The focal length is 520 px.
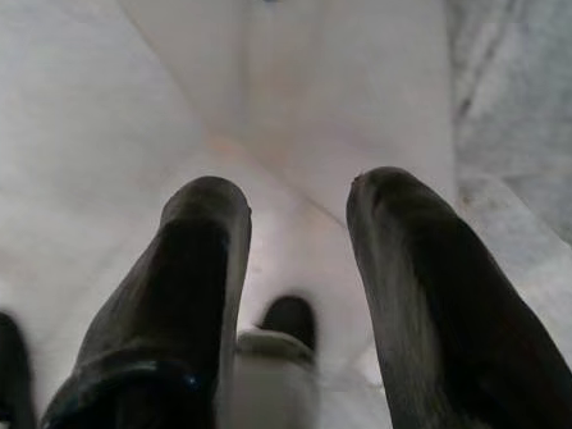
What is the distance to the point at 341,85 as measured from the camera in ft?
2.165

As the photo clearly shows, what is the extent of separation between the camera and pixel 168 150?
651mm

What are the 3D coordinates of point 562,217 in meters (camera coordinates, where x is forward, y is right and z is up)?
(0.660, 0.351, -0.004)

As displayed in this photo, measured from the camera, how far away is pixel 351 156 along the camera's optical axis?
2.151 feet

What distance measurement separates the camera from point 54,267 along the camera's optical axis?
0.644 metres

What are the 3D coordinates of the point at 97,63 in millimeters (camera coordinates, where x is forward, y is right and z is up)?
(655, -235, 188)

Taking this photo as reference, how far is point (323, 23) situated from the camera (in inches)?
26.09

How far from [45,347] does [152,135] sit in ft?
0.979

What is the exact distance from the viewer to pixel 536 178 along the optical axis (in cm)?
66.2

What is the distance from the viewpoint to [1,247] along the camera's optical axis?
64.4cm

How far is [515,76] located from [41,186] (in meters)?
0.614

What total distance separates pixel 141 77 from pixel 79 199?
0.170m

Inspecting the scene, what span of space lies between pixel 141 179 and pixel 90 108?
110 millimetres

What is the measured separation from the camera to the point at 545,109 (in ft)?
2.193

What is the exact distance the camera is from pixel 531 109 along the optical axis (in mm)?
668

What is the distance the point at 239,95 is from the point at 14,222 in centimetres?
32.3

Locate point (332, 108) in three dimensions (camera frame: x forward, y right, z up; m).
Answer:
(0.658, 0.057, 0.132)

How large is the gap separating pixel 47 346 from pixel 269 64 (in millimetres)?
448
